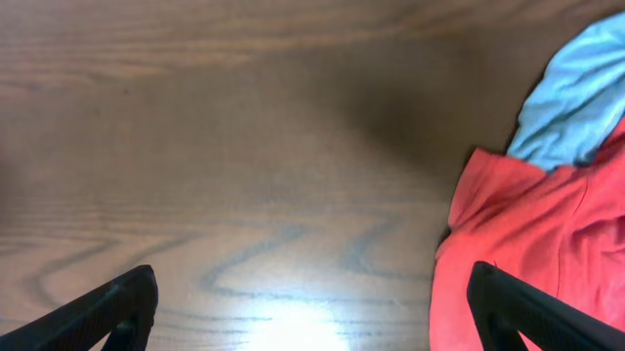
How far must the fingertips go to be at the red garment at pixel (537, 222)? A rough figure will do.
236 mm in a straight line.
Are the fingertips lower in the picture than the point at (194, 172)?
Yes.
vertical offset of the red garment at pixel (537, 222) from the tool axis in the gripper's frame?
It's 66 mm down in the gripper's frame.
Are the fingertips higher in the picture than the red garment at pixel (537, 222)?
No.
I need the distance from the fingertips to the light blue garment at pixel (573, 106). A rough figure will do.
I estimate 307 mm.
